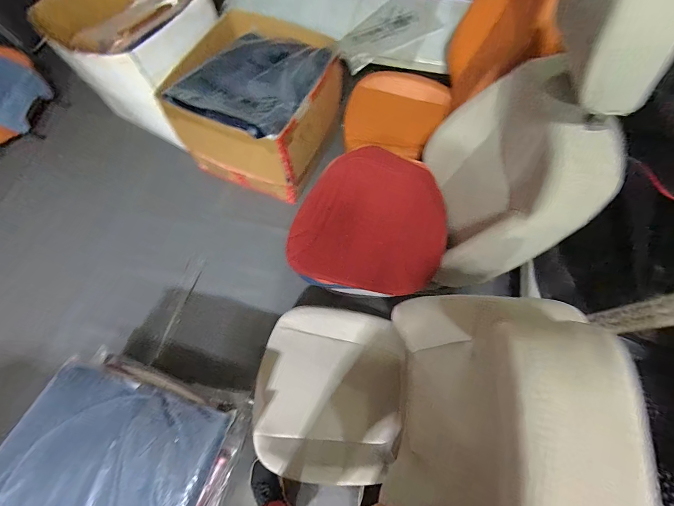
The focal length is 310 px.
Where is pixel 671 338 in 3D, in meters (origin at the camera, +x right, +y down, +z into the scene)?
(0.901, 0.230, 0.830)

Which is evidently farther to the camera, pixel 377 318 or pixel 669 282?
pixel 377 318

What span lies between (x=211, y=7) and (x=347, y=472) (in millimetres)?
1751

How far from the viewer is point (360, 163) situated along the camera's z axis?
1113 millimetres

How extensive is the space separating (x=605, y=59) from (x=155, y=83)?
53.41 inches

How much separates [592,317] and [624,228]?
24.5 centimetres

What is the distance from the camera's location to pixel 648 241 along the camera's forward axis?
72.7 cm

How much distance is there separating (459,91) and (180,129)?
118.5 centimetres

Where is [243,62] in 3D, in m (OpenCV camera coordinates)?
(-0.365, -0.744, 1.205)

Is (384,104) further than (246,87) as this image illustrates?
Yes

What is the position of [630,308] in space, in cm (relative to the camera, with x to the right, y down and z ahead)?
(61.8, 11.6, 64.9)

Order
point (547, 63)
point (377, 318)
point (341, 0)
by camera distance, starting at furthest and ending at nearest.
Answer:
point (341, 0)
point (377, 318)
point (547, 63)

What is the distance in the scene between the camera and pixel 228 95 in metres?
1.13

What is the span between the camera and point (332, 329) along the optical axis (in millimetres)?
1068

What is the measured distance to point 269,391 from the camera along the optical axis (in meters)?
0.99

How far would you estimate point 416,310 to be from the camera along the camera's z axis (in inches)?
31.59

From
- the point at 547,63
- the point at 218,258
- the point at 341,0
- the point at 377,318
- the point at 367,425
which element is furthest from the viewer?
the point at 341,0

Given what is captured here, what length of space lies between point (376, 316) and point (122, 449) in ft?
2.57

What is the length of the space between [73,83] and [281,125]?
1387 mm

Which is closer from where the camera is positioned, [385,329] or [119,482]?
[119,482]

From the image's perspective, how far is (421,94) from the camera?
145.5cm

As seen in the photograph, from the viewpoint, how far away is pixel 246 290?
1360mm

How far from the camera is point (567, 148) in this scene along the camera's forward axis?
0.60 meters
